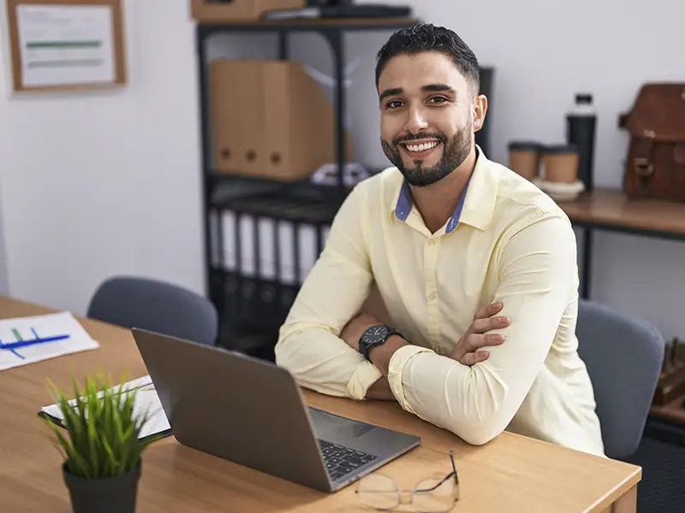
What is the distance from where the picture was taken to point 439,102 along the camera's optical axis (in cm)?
181

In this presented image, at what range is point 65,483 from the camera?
3.94 ft

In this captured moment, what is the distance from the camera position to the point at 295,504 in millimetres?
1317

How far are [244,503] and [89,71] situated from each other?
262 centimetres

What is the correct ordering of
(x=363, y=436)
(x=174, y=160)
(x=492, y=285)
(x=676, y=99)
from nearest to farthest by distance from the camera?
(x=363, y=436) → (x=492, y=285) → (x=676, y=99) → (x=174, y=160)

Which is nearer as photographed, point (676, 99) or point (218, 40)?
point (676, 99)

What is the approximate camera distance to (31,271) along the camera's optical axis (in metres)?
3.52

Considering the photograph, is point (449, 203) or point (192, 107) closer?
point (449, 203)

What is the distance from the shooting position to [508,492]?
1335 millimetres

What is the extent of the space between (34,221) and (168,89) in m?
0.77

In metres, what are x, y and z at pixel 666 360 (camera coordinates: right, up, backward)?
(0.94, -0.30, -2.76)

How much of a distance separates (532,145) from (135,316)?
133 cm

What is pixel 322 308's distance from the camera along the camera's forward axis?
1.91 metres

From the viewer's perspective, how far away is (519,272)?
1.67 meters

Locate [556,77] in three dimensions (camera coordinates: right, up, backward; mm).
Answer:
(698, 586, -3119)

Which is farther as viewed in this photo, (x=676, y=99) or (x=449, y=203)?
(x=676, y=99)

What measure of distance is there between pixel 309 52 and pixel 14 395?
238cm

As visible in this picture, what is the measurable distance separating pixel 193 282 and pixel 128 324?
5.16 ft

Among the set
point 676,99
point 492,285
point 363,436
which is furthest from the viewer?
point 676,99

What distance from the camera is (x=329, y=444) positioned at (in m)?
1.50

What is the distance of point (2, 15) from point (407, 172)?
2070mm

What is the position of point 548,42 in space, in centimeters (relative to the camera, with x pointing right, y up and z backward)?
(67, 70, -312)

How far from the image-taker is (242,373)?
1277 mm
